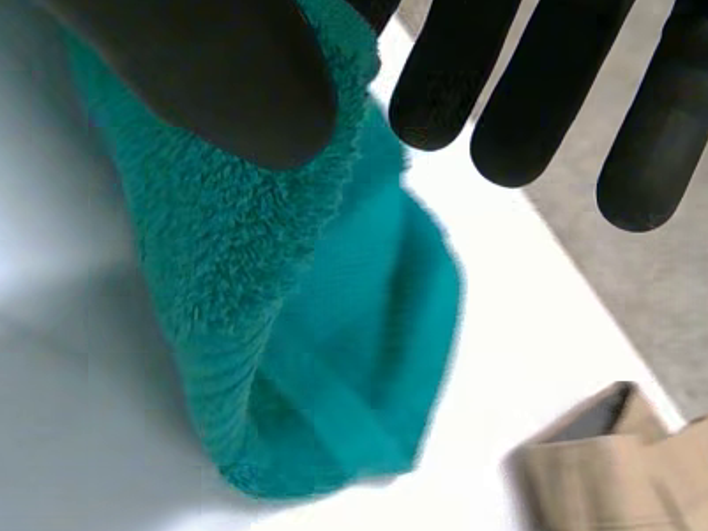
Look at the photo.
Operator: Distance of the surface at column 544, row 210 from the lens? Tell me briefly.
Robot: Looking through the camera, the surface at column 544, row 210 is about 641 millimetres away.
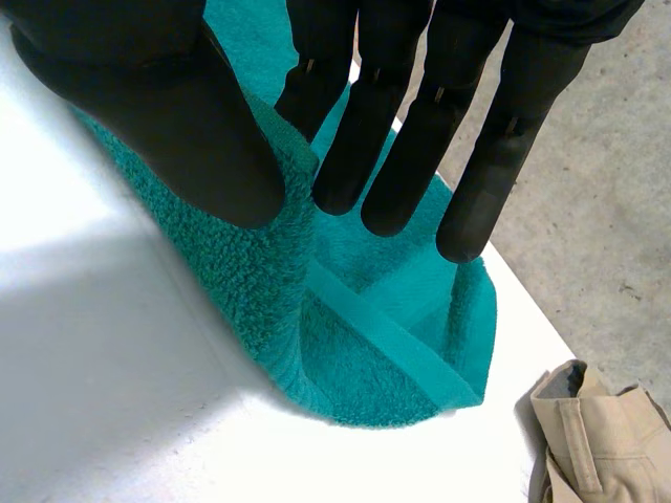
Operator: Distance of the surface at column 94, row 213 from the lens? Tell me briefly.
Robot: Looking through the camera, the surface at column 94, row 213 is about 179 millimetres away.
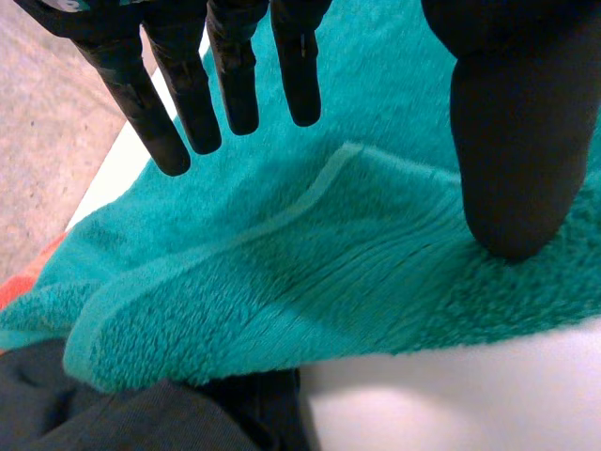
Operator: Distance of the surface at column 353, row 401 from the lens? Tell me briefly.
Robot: Looking through the camera, the surface at column 353, row 401 is about 142 millimetres away.
